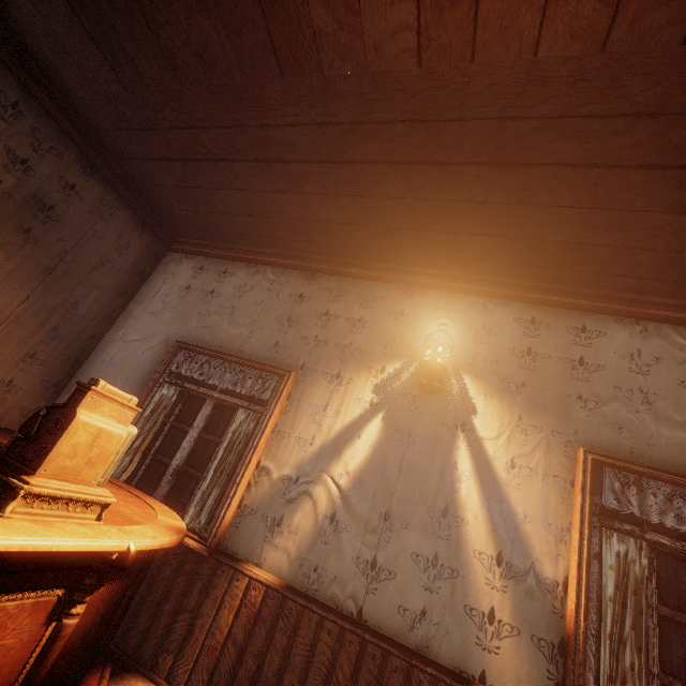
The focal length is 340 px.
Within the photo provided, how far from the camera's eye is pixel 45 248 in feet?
11.7

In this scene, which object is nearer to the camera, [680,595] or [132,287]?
[680,595]

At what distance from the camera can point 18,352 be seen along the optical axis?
3.55 meters

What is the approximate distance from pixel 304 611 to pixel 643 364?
322cm

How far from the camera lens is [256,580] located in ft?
8.42

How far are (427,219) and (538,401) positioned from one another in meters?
1.83

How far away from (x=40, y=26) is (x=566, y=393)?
17.2ft

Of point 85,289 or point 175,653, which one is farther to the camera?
point 85,289

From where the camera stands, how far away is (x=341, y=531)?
2646 millimetres

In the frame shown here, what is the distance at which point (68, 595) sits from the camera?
4.97 ft

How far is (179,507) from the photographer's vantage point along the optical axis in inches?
181

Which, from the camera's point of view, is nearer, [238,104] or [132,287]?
[238,104]

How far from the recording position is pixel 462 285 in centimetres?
344

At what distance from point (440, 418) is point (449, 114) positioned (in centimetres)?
226

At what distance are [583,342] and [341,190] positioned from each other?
2537 millimetres

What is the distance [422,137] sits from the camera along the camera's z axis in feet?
8.18

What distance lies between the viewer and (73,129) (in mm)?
3506

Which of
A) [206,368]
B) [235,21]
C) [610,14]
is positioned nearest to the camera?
[610,14]

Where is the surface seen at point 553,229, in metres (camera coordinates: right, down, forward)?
(1.69, -0.91, 2.75)

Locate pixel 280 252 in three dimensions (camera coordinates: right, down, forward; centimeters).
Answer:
(-78, -113, 428)

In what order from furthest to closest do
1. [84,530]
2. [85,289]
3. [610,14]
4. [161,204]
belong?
[161,204]
[85,289]
[610,14]
[84,530]

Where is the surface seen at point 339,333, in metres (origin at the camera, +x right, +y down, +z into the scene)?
(-0.04, -0.10, 3.58)

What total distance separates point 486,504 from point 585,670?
0.95 meters
